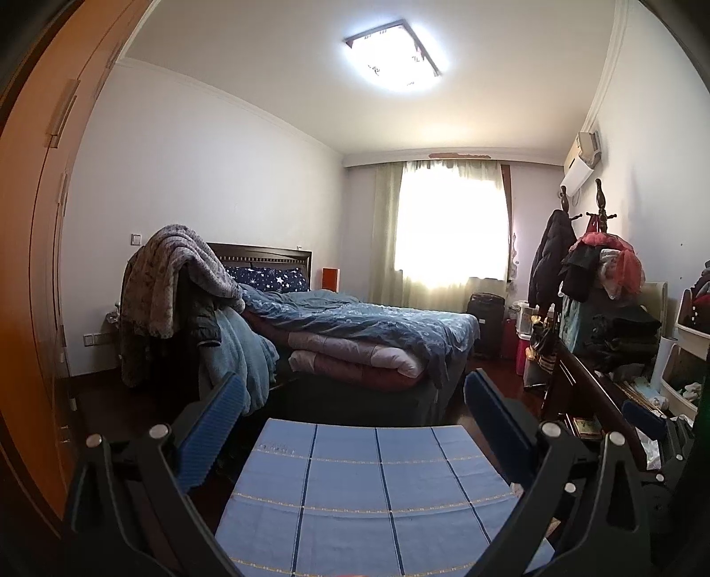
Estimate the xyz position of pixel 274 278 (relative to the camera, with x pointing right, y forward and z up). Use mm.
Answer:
(-780, 2519, 160)

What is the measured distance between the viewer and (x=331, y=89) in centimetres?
202.9

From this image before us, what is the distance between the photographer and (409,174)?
11.362 feet

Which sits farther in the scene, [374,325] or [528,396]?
[528,396]

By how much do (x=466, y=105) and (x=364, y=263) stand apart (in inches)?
98.10

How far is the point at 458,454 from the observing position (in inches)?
22.47

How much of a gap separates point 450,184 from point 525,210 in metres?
1.036

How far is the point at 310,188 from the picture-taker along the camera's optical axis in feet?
10.981

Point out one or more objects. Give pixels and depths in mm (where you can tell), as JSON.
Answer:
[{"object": "bed", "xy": [364, 329], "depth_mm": 1020}, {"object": "orange wardrobe", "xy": [31, 266]}, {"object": "blue checked cloth", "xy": [377, 493], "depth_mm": 445}]

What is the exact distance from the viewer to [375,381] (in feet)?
3.039

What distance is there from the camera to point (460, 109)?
2.089 metres

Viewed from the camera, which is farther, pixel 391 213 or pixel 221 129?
pixel 391 213

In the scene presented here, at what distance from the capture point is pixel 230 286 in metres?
0.893

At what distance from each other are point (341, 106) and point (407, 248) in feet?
6.466

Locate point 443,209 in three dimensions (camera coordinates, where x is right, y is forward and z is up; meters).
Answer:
(1.112, 3.280, 1.104)

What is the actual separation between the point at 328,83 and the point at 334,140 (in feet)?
4.655

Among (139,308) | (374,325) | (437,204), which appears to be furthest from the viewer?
(437,204)

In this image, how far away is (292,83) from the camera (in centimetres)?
190.2
